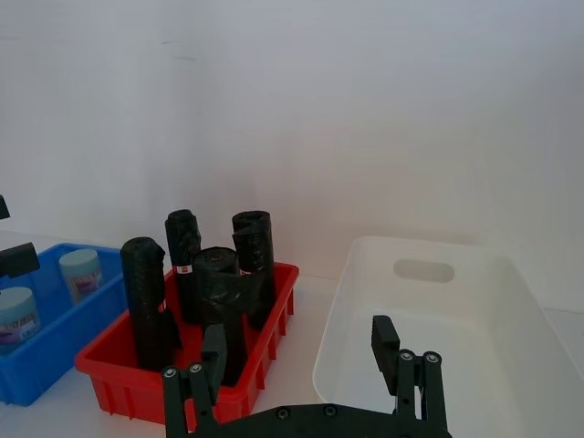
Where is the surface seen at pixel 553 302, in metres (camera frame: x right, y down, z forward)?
(0.387, 0.123, 0.524)

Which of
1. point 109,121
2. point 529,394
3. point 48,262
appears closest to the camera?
point 529,394

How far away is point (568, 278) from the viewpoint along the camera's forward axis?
50.5 cm

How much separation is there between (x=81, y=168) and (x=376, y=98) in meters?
0.549

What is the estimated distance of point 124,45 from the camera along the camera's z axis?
56.2 centimetres

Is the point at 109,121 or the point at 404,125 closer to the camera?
the point at 404,125

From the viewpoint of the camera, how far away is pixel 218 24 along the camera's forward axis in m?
0.511

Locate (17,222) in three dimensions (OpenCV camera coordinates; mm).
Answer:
(-596, 6, 777)

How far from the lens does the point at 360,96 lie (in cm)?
49.2

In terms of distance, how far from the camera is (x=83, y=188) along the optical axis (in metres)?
0.691

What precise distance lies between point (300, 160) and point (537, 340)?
14.51 inches

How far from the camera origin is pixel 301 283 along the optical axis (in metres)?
0.604

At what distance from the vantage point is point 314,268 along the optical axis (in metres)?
0.617

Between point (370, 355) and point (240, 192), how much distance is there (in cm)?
32.4

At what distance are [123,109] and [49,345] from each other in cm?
38.9

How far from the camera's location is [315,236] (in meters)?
0.593

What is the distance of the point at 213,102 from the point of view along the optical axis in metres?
0.556

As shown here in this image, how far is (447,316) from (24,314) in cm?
53.8

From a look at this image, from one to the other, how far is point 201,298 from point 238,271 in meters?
0.043

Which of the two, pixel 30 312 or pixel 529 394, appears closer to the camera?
pixel 529 394

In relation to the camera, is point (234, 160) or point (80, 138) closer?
point (234, 160)

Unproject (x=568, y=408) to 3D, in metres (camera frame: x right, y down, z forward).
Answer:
(0.214, 0.146, 0.275)

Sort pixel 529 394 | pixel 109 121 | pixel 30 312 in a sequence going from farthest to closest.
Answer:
pixel 109 121
pixel 30 312
pixel 529 394
